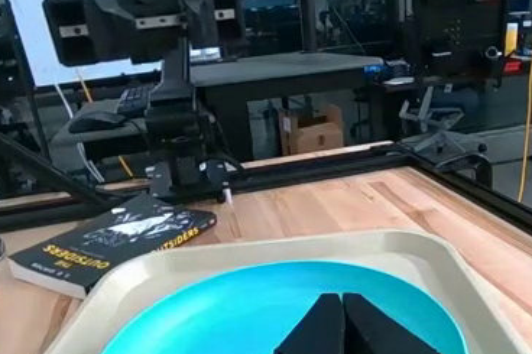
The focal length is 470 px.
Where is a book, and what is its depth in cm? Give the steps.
Location: (145, 226)
Edge pixels: (34, 282), (189, 209)
Size in the image = sqrt((189 - 34)^2 + (282 - 209)^2) = 171 px
Actual size ≈ 21.3 cm
Depth = focal length * actual size / size in the image = 470 * 21.3 / 171 = 58.5 cm
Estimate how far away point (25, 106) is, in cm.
335.9
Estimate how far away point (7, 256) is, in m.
0.60
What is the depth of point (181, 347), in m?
0.36
